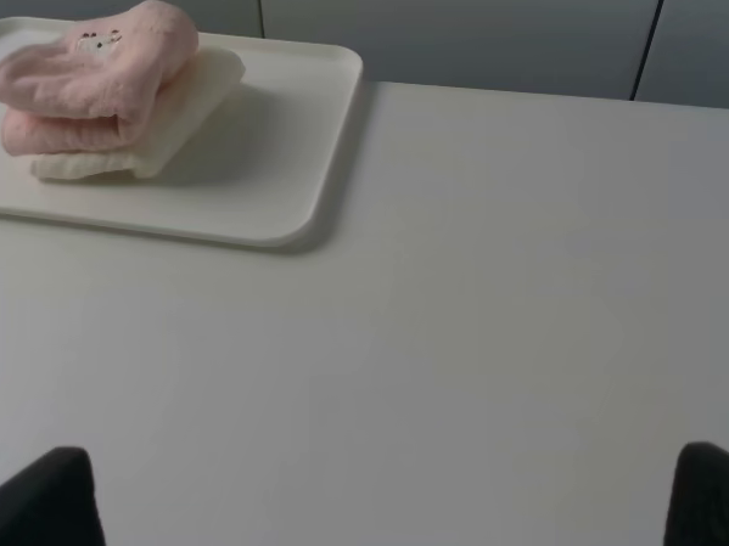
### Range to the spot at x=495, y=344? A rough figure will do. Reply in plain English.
The camera is separated from the spot at x=495, y=344 by 446 mm.

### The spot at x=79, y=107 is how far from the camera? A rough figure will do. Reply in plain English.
From where the picture was taken, the spot at x=79, y=107 is about 479 mm away.

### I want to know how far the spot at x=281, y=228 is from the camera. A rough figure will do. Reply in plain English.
The distance between the lens and the spot at x=281, y=228 is 515 mm.

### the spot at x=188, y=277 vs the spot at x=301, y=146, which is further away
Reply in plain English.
Of the spot at x=188, y=277 and the spot at x=301, y=146, the more remote from the camera is the spot at x=301, y=146.

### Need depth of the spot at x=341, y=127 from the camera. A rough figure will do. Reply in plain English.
The z-distance from the camera to the spot at x=341, y=127 is 582 mm.

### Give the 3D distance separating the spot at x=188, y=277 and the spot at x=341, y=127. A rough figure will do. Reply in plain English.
In the real scene, the spot at x=188, y=277 and the spot at x=341, y=127 are separated by 183 mm, point to point.

